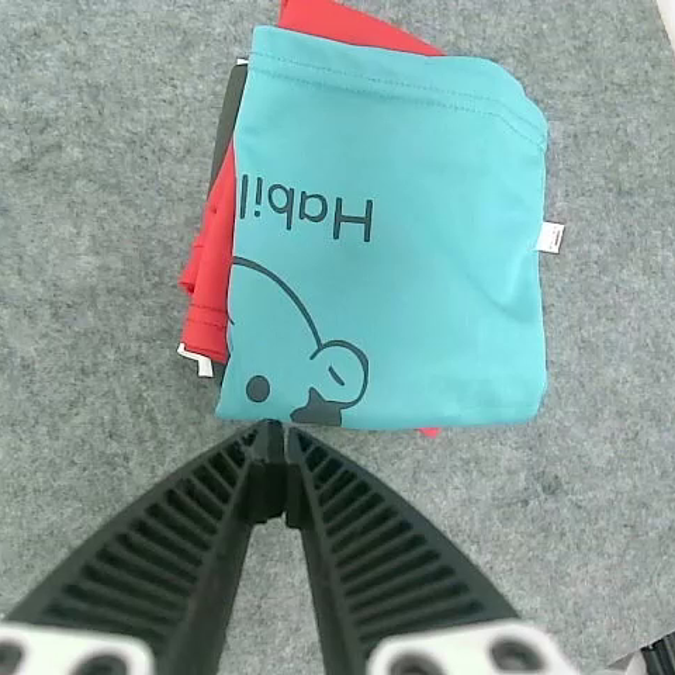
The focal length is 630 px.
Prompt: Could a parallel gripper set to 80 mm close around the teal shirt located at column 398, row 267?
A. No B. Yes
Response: A

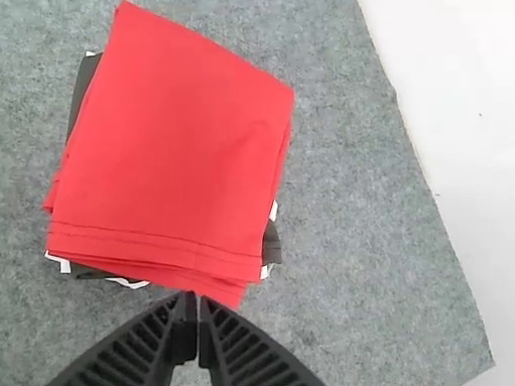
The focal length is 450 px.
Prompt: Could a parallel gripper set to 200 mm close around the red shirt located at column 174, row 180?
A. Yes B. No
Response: A

